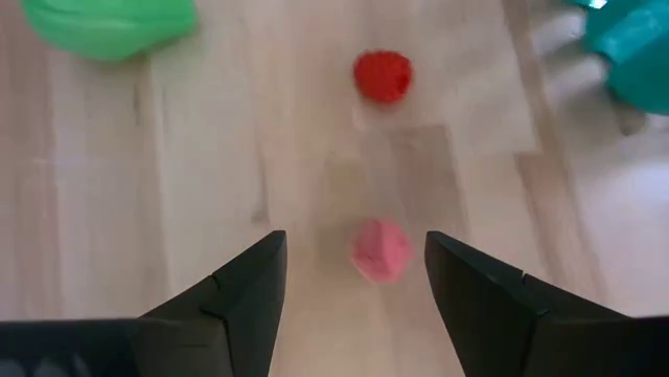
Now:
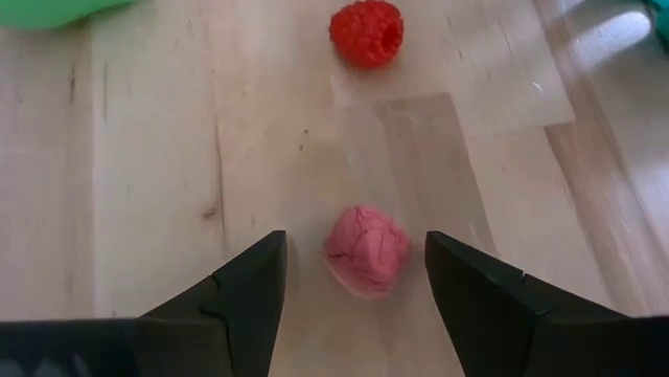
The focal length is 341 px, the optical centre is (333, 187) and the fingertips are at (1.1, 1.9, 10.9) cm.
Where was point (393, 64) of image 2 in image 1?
[403, 99]
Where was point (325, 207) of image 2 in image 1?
[347, 215]
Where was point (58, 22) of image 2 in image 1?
[123, 53]
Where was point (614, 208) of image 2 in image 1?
[561, 218]
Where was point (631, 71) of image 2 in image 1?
[585, 112]
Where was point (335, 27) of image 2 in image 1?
[359, 69]
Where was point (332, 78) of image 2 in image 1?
[354, 109]
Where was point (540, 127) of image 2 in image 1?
[511, 153]
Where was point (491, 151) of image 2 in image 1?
[474, 172]
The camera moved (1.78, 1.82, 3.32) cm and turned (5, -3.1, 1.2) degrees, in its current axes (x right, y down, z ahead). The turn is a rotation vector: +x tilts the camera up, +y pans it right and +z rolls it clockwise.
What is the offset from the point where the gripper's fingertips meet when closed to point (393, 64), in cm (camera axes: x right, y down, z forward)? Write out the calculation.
Match in image 1: (403, 99)
Lens distortion: small
Without the rotation = (403, 99) rotated by (-5, 3.1, -1.2) degrees = (419, 128)
Disparity in y = 128 - 64 = 64 px
Pixels from centre = 128 - 187 = -59 px
Depth = (focal length * move down - pixels from centre * move ahead) / disparity = (341 * 1.82 - (-59) * 3.32) / 64 = (620.62 - (-195.88)) / 64 = 816.5 / 64 = 12.8 cm
Right of the camera = (x - centre x) * depth / focal length = (393 - 333) * 12.8 / 341 = 2.3 cm
Down from the camera = (y - centre y) * depth / focal length = (64 - 187) * 12.8 / 341 = -4.6 cm
Offset = (right, down, depth) - fingertips = (2.3, -4.6, 12.8) - (1.1, 1.9, 10.9) = (1.2, -6.5, 1.9) cm
Between the fingers? no
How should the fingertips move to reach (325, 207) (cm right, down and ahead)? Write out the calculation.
Match in image 1: (347, 215)
Lens distortion: small
Without the rotation = (347, 215) rotated by (-5, 3.1, -1.2) degrees = (367, 245)
Disparity in x = 367 - 325 = 42 px
Pixels from centre = 367 - 333 = 34 px
Depth = (focal length * move right - pixels from centre * move ahead) / disparity = (341 * 1.78 - 34 * 3.32) / 42 = (606.98 - 112.88) / 42 = 494.1 / 42 = 11.8 cm
Right of the camera = (x - centre x) * depth / focal length = (325 - 333) * 11.8 / 341 = -0.3 cm
Down from the camera = (y - centre y) * depth / focal length = (207 - 187) * 11.8 / 341 = 0.7 cm
Offset = (right, down, depth) - fingertips = (-0.3, 0.7, 11.8) - (1.1, 1.9, 10.9) = (-1.4, -1.2, 0.9) cm
Between the fingers? maybe
